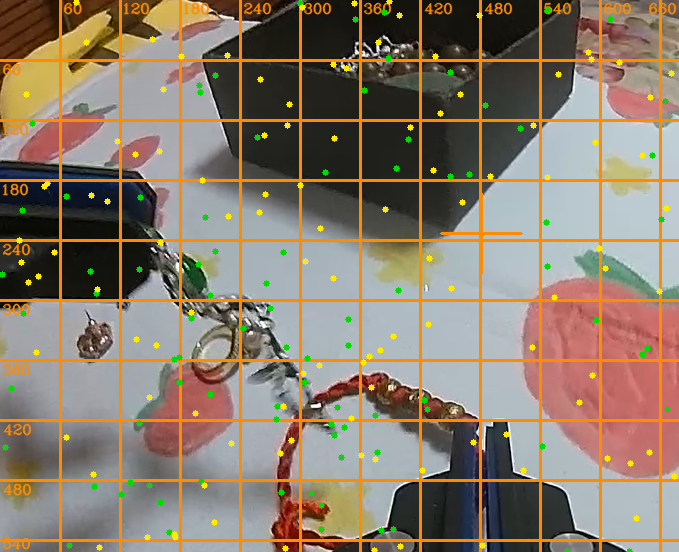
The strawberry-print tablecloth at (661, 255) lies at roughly 17 cm from the camera.
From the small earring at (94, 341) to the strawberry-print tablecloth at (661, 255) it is 22 cm.
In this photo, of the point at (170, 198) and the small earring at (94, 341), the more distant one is the point at (170, 198).
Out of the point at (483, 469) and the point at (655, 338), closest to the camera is the point at (483, 469).
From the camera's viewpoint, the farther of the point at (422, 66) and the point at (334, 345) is the point at (422, 66).
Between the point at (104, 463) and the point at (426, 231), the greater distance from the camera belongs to the point at (426, 231).
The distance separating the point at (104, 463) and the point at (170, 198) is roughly 13 cm.
